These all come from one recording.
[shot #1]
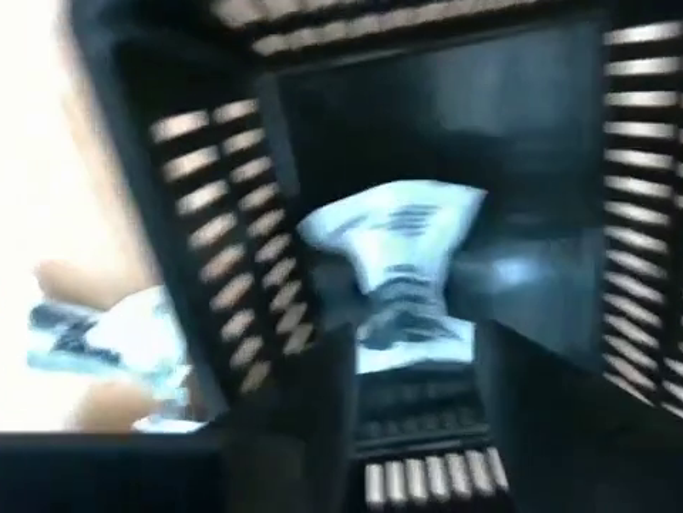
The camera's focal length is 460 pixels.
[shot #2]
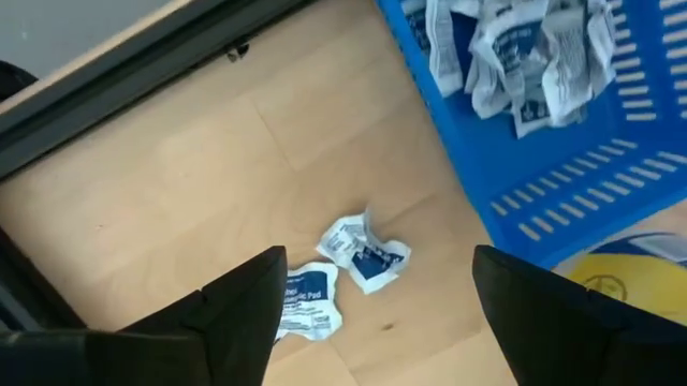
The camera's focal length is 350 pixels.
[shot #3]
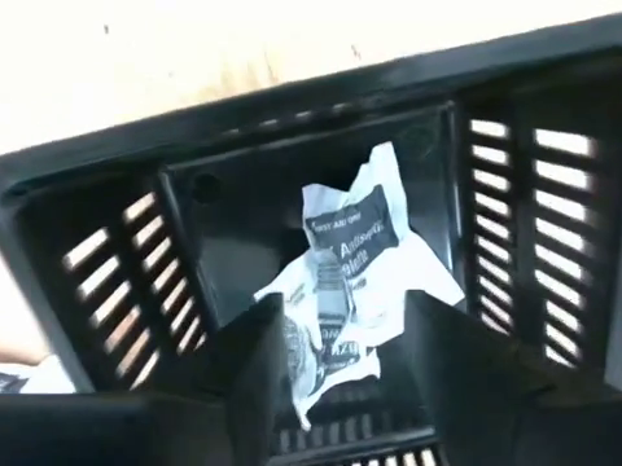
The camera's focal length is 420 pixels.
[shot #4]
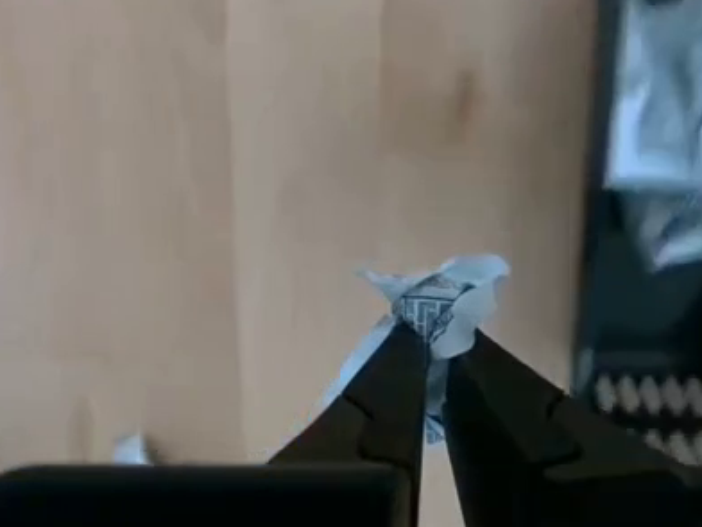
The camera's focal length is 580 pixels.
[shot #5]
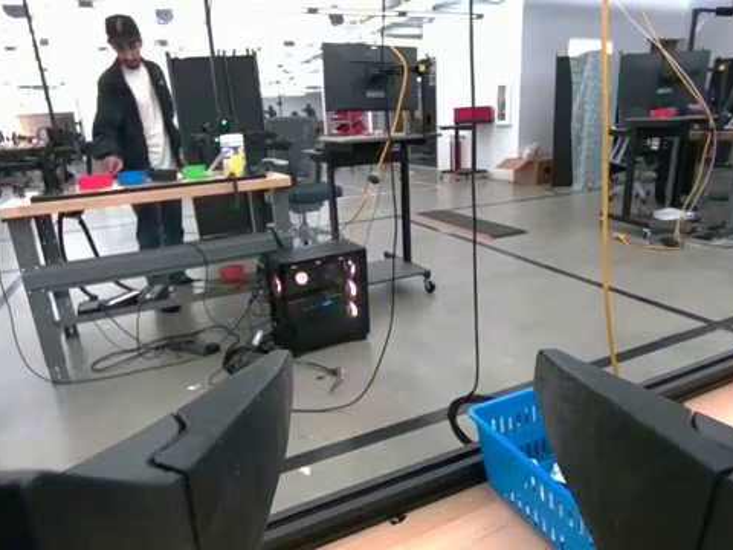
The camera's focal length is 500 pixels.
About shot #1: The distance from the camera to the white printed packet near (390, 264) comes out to 129 mm.
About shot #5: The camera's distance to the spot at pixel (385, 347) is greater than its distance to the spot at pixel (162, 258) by 286 mm.
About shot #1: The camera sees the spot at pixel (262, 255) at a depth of 115 mm.
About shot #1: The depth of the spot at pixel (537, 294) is 136 mm.
